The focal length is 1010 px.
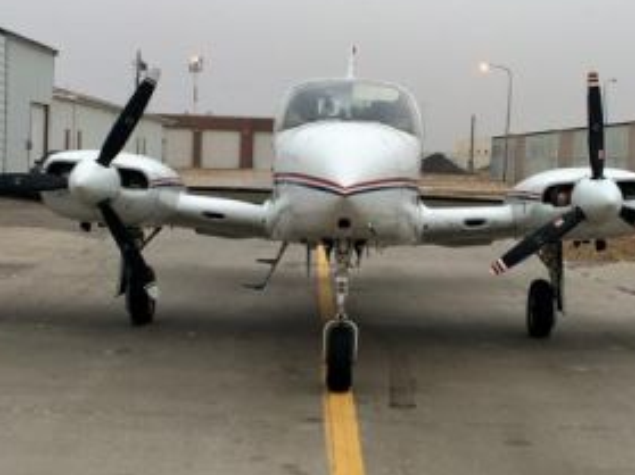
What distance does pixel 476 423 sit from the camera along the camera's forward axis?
7.18m

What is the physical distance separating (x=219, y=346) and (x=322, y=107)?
2.55m

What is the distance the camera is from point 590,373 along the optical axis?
9.10m

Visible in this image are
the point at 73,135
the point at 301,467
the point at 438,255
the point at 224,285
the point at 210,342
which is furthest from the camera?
the point at 73,135

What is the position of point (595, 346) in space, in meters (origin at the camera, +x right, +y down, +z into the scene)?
(2.90, 1.14, 10.49)

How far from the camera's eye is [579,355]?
392 inches

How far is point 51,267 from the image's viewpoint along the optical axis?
16.4m

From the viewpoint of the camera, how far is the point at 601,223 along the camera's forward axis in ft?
31.2

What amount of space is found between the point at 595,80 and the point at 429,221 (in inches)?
84.1

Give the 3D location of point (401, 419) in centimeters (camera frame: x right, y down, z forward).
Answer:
(60, 130, 724)

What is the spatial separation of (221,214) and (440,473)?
473 cm

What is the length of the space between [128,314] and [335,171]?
170 inches

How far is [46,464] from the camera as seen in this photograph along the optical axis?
5.96 meters

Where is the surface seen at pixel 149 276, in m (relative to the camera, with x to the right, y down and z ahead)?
(-1.74, 0.40, 10.51)

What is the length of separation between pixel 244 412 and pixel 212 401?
0.42 m

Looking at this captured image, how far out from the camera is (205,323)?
11.4 m

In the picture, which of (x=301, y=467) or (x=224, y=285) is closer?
(x=301, y=467)

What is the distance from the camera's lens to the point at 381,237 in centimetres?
874

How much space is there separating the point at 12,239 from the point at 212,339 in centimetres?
1171

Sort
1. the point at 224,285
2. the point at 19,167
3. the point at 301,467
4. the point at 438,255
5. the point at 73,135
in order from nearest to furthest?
1. the point at 301,467
2. the point at 224,285
3. the point at 438,255
4. the point at 19,167
5. the point at 73,135

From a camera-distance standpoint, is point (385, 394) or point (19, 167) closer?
point (385, 394)

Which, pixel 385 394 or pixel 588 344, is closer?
pixel 385 394

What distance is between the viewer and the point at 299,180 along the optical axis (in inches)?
332
